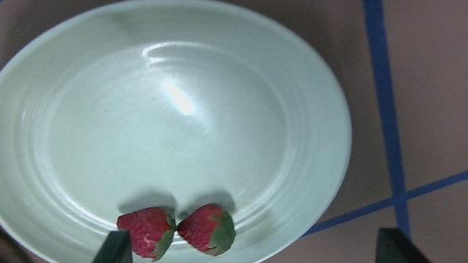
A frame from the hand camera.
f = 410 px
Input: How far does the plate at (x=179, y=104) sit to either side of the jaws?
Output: Left by 36mm.
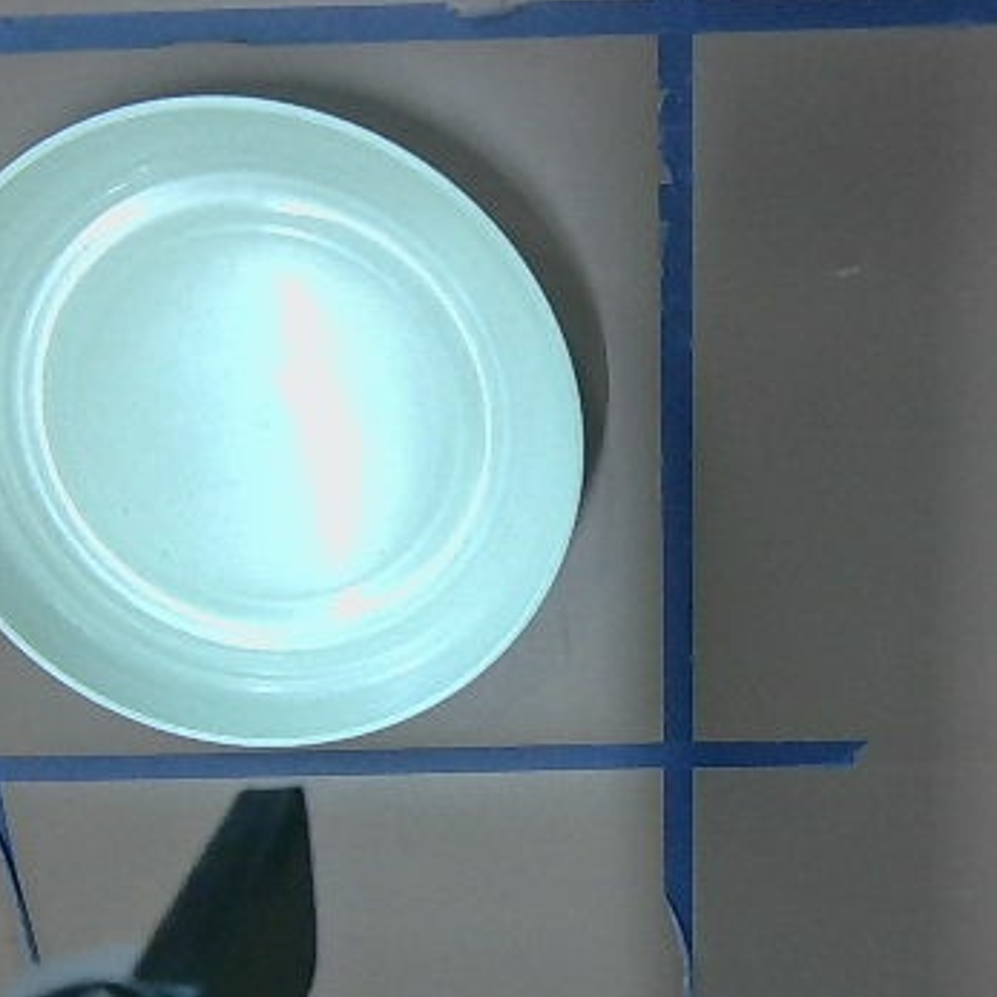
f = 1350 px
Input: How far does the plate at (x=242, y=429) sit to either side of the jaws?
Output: Left by 130mm.
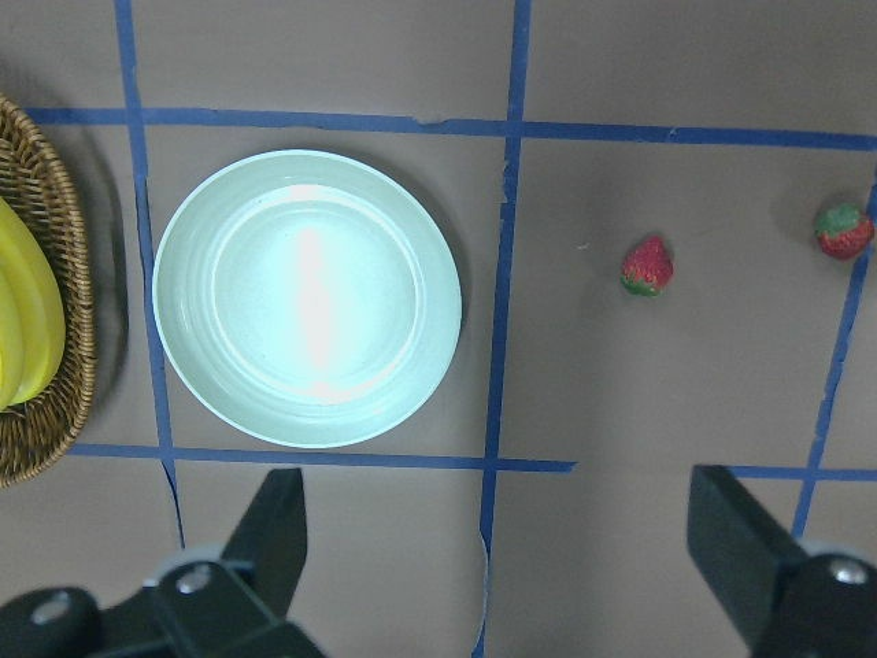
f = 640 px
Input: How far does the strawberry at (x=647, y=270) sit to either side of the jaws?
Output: Right by 107mm.
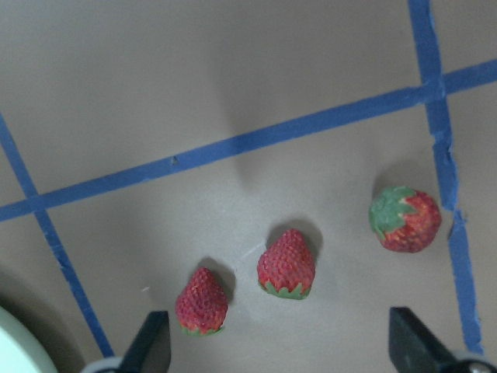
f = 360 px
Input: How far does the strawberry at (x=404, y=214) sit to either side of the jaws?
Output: Right by 58mm.
